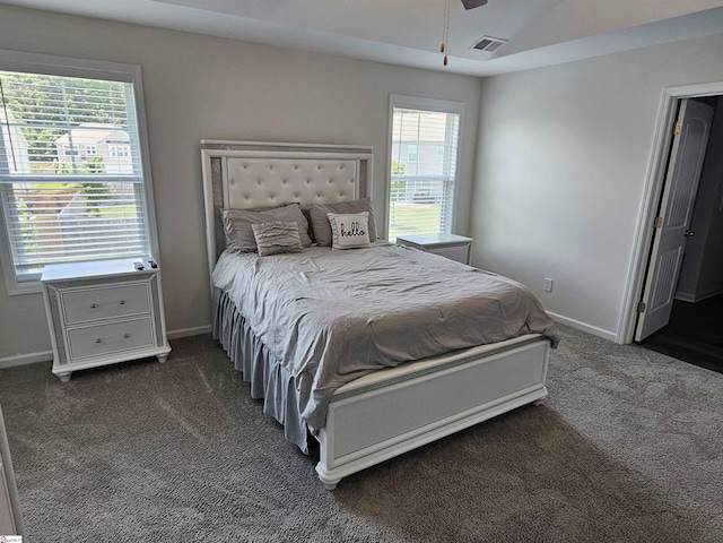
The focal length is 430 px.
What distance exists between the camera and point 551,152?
4.09m

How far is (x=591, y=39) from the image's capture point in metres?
3.12

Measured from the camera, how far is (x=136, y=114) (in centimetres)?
314

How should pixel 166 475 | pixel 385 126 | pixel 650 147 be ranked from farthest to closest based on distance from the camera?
pixel 385 126, pixel 650 147, pixel 166 475

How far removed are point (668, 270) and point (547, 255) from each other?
1.01 m

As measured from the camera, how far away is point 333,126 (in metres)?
3.97

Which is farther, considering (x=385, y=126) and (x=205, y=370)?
(x=385, y=126)

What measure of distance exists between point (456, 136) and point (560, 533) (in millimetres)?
3943

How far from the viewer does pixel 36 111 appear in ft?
9.38

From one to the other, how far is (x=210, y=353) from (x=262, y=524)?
178 centimetres

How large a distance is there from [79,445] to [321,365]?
4.81ft

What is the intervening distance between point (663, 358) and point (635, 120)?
6.33ft

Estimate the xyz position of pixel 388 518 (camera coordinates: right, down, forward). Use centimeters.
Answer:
(12, 108, 187)

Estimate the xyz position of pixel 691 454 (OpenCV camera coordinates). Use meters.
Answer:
(1.81, 1.00, 2.34)

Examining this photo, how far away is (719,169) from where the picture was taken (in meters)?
4.68

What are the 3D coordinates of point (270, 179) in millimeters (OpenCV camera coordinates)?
(-783, -793, 3678)

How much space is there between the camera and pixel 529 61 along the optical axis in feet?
12.7

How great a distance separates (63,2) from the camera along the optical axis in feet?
8.68

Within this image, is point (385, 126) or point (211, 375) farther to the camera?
point (385, 126)

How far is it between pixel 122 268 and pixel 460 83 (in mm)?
3746

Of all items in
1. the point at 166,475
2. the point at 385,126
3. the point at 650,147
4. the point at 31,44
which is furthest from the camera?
the point at 385,126

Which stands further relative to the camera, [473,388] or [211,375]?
[211,375]

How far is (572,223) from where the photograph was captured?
399 centimetres
